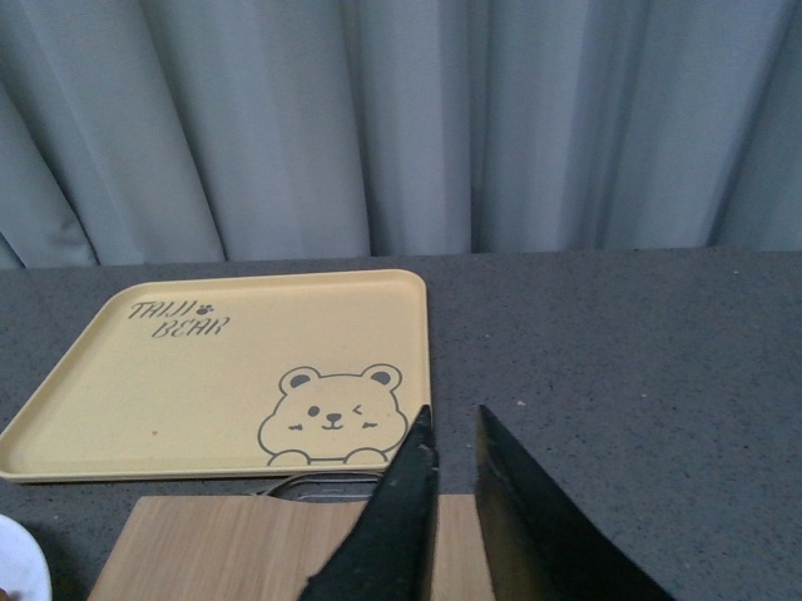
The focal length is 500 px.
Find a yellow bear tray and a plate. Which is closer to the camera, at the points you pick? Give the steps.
Yellow bear tray: at (273, 374), depth ≈ 40.0 cm
Plate: at (23, 566), depth ≈ 25.9 cm
Comparison: 25.9 < 40.0
Answer: plate
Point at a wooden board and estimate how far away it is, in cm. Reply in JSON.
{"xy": [184, 547], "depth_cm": 27.2}
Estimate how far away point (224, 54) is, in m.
0.416
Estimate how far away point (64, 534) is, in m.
0.304
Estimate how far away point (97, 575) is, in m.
0.279
